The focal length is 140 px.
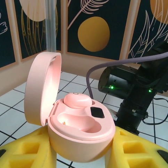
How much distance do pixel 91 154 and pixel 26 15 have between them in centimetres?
71.3

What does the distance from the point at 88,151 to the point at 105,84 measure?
22.8cm

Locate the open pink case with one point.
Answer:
[81,129]

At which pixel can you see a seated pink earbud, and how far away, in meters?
[76, 100], 0.098 meters

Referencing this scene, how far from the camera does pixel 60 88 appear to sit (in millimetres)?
663

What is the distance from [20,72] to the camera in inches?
26.39

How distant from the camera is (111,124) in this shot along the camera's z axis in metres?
0.08

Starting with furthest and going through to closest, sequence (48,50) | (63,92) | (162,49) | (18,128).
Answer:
(48,50)
(63,92)
(18,128)
(162,49)

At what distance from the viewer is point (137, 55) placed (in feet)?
2.34

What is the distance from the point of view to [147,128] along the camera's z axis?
478mm

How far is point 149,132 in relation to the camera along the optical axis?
46.2cm

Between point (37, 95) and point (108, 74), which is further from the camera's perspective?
point (108, 74)

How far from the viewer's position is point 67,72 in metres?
0.90

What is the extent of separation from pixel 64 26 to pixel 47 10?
12.3 cm

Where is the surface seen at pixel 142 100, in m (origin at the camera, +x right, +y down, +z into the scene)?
(0.128, 0.036, 0.307)

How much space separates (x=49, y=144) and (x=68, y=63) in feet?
2.68

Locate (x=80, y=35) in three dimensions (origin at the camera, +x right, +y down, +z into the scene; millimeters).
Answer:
(-17, -267, 767)

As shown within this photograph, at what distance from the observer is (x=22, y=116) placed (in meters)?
0.47

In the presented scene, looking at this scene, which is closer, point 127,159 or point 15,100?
point 127,159
